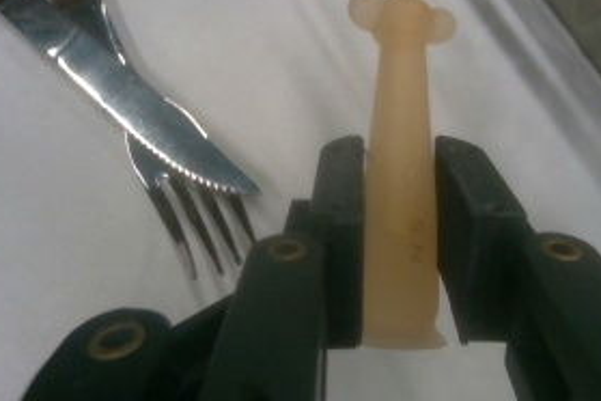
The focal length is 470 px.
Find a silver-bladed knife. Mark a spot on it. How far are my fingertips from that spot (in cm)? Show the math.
Where the fingertips would meet: at (393, 170), depth: about 11.2 cm
Silver-bladed knife: at (147, 115), depth: about 14.9 cm
Forward = object depth - fingertip depth = 14.9 - 11.2 = 3.7 cm
Right of the fingertips: about -7.5 cm
Down from the fingertips: about -1.5 cm
Distance = sqrt(forward^2 + right^2 + down^2) = sqrt(3.7^2 + (-7.5)^2 + (-1.5)^2) = 8.5 cm
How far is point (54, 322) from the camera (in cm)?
13.2
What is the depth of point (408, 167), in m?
0.083
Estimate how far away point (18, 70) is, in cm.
15.2
